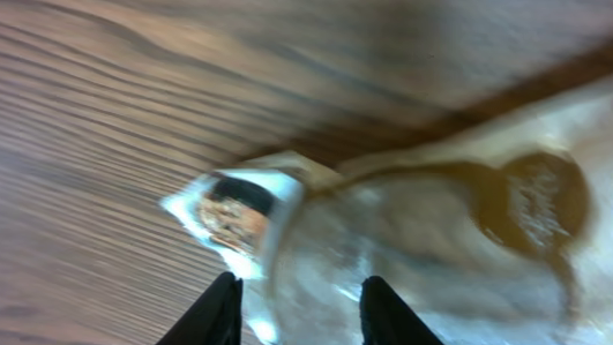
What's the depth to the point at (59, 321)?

20.6 centimetres

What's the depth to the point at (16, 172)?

17.5 centimetres

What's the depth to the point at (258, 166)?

14.4 centimetres

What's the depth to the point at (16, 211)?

18.4 centimetres

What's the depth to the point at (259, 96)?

13.4 centimetres

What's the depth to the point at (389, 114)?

12.5 centimetres

